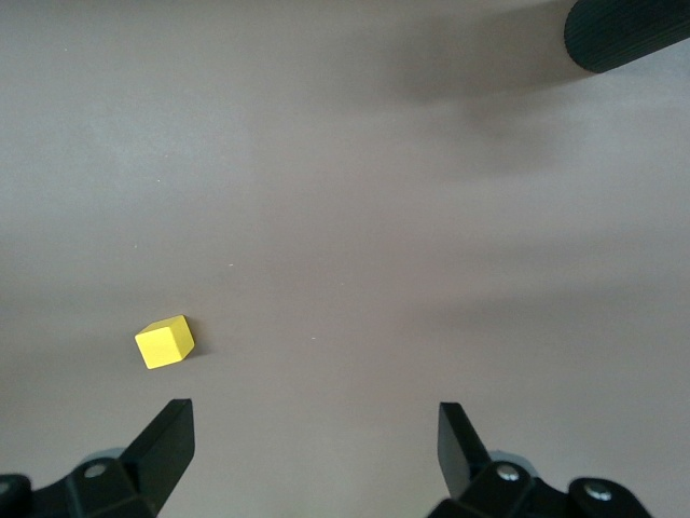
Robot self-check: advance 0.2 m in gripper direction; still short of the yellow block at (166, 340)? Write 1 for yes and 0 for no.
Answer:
1
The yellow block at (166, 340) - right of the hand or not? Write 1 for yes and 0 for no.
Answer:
0
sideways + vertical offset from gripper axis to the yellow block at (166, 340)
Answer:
left 0.216 m and down 0.083 m
